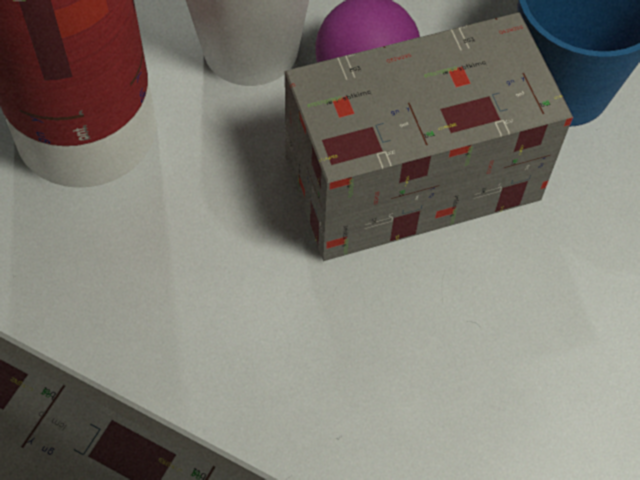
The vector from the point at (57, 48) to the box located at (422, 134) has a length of 167mm.
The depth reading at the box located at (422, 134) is 526mm.
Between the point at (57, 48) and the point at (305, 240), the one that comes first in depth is the point at (57, 48).
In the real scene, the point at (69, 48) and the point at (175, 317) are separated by 144mm, point to point.
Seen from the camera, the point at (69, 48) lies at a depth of 501mm.
